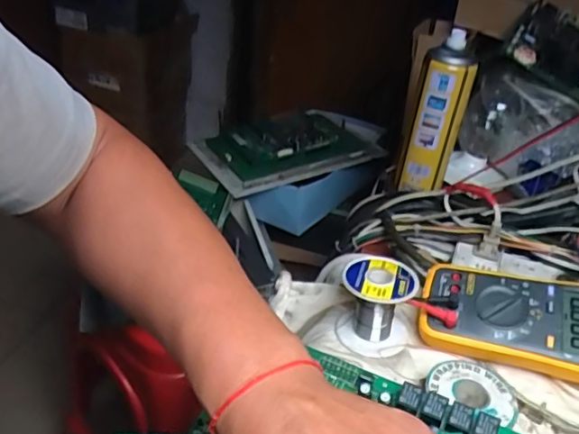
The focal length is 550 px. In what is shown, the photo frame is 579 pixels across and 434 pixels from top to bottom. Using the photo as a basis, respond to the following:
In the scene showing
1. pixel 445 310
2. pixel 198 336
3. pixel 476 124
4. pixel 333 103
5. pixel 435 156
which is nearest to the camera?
pixel 198 336

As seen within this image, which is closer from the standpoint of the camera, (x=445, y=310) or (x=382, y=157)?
(x=445, y=310)

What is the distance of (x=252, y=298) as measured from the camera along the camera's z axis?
314 mm

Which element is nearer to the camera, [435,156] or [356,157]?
[435,156]

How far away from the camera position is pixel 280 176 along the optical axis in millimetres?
908

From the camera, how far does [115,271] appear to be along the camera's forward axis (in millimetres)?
325

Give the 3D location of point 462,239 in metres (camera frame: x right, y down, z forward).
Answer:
(0.195, 0.025, 0.628)

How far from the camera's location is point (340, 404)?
25.8cm

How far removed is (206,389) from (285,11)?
1.06 metres

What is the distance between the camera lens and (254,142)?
964 mm

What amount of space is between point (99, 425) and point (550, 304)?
0.90 m

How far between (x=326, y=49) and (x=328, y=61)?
0.083ft

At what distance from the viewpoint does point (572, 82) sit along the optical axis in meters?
0.71

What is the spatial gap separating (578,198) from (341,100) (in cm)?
65.2

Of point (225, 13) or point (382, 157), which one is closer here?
point (382, 157)

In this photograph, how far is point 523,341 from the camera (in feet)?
1.52

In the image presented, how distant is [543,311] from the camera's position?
47.9 centimetres

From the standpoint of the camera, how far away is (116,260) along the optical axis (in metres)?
0.32

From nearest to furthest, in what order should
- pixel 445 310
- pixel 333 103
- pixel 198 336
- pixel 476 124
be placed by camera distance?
1. pixel 198 336
2. pixel 445 310
3. pixel 476 124
4. pixel 333 103

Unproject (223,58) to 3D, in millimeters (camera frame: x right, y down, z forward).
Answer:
(-219, -526, 1834)

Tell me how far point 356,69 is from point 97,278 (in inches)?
36.94

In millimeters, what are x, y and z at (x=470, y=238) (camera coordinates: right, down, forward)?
(203, 24, 623)

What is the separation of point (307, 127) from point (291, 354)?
76.6 centimetres
